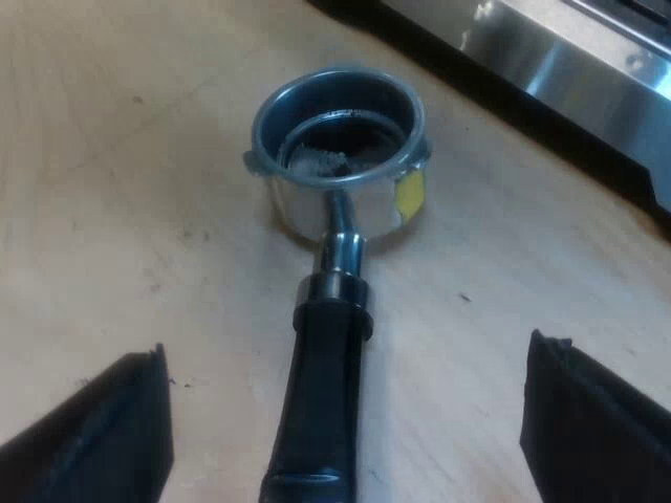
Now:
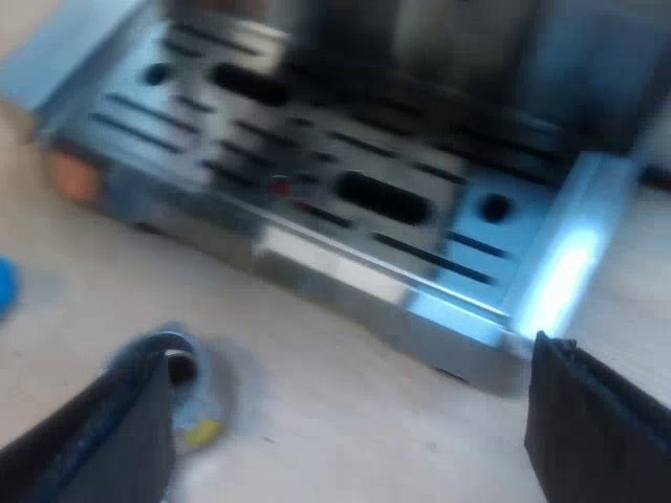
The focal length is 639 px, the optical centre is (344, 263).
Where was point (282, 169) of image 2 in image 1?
out of view
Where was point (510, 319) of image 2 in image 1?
out of view
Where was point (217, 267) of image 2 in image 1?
[411, 74]
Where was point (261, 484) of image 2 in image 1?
[427, 339]
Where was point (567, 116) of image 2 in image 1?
out of view
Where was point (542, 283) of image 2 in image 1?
out of view
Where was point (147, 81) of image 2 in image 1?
out of view
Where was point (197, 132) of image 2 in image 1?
out of view
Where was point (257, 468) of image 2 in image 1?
[424, 318]
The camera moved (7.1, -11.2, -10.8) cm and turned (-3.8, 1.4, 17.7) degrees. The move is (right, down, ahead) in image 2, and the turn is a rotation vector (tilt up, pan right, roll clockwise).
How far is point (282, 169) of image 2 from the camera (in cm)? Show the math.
Same point in image 1: out of view, so can't triangulate
Depth by eye ≈ 35.9 cm
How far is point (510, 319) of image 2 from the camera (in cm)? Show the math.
Same point in image 1: out of view, so can't triangulate
Depth by eye ≈ 29.9 cm
